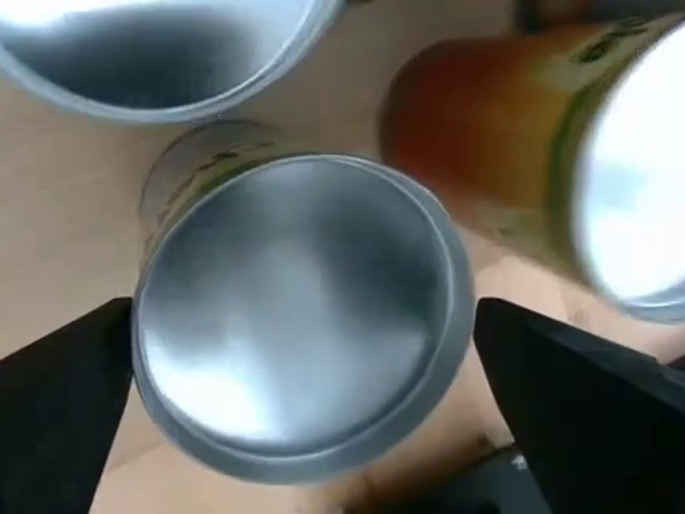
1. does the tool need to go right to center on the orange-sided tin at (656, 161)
Yes
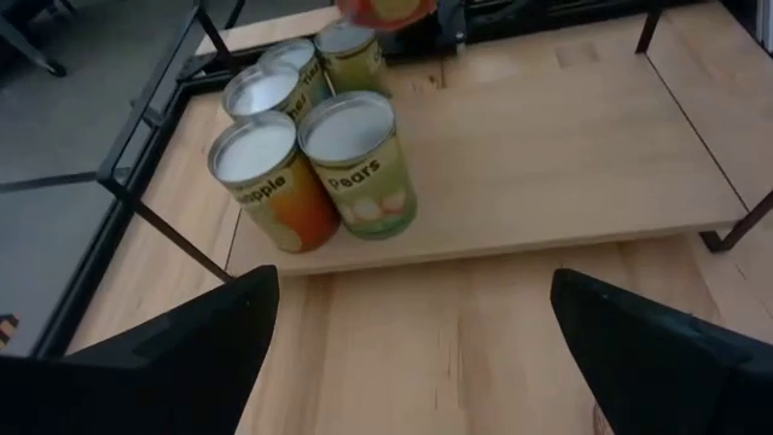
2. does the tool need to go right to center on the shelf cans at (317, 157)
No
